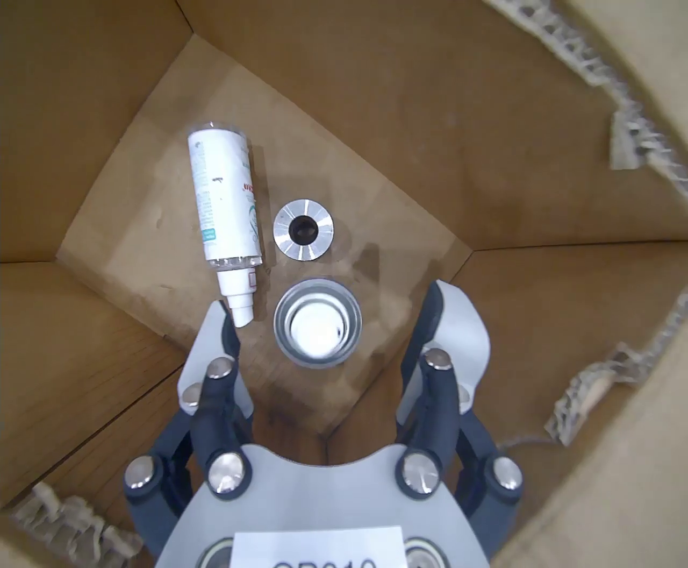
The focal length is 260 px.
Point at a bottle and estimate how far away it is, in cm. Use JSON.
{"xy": [218, 150], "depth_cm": 16.8}
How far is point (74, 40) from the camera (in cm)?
12.3
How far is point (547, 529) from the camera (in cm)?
7.8
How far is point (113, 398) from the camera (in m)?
0.152
